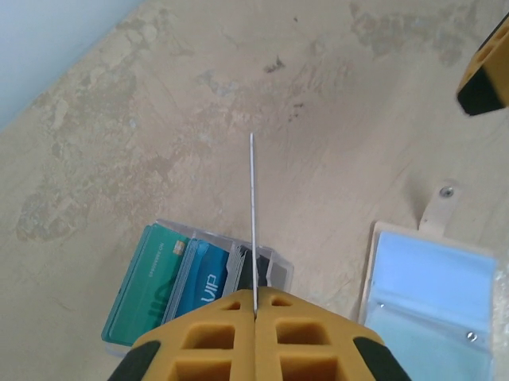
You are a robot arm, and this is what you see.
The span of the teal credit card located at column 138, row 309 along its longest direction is 87 mm.
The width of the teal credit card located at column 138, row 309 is 37 mm.
